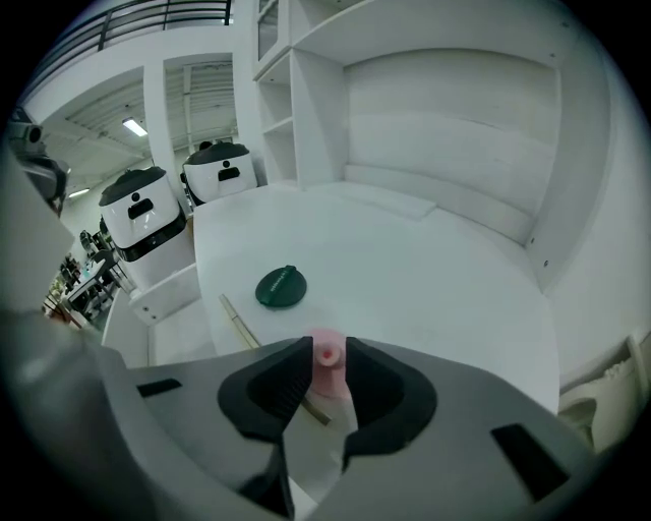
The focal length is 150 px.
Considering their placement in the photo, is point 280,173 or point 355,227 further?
point 280,173

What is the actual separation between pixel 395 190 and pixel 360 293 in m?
0.48

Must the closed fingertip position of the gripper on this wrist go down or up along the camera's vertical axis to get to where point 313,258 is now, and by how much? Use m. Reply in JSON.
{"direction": "up", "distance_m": 0.057}

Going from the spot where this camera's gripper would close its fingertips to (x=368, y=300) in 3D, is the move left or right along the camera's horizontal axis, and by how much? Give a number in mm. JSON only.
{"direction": "right", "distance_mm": 48}

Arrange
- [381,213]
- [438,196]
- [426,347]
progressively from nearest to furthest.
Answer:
[426,347] < [381,213] < [438,196]

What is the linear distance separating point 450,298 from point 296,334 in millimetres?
169

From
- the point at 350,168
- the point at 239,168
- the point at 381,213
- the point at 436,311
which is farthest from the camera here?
the point at 239,168

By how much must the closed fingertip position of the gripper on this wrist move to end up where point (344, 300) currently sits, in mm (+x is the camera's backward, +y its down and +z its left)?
(-44, -14, -24)

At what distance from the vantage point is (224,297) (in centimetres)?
15.0

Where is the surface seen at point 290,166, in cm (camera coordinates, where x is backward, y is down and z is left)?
(-68.7, -48.3, 18.8)

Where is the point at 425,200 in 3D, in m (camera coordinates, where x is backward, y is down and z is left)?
(-0.413, -0.192, -0.307)

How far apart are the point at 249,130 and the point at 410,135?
1.51m

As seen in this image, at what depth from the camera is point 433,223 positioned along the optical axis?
30.2 centimetres

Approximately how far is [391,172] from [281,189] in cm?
41.6

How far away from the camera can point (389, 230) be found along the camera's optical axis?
269mm

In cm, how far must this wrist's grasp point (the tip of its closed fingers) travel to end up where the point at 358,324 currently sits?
4.1

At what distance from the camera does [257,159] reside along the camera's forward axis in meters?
1.19

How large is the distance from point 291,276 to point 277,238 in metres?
0.12

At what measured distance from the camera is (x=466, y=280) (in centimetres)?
16.5

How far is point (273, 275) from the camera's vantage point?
0.539 ft

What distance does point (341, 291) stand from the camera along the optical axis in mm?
160

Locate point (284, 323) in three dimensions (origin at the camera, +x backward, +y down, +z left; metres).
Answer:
(-0.130, 0.055, 0.039)

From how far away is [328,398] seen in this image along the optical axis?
0.10m

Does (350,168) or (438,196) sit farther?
(350,168)

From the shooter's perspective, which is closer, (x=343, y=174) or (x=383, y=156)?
(x=383, y=156)

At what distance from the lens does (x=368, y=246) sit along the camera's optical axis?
0.23m

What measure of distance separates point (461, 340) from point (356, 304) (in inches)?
4.28
